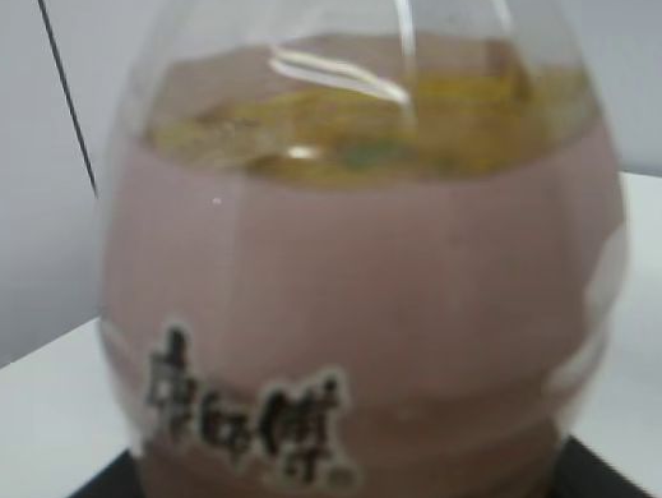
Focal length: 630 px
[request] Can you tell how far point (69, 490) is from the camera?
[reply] ~32.5 cm
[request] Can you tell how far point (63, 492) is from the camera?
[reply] ~32.4 cm
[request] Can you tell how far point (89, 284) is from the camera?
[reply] ~53.8 cm
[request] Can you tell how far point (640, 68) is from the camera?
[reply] ~58.7 cm
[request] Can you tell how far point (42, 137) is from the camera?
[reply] ~48.1 cm
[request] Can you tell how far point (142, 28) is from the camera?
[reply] ~52.1 cm
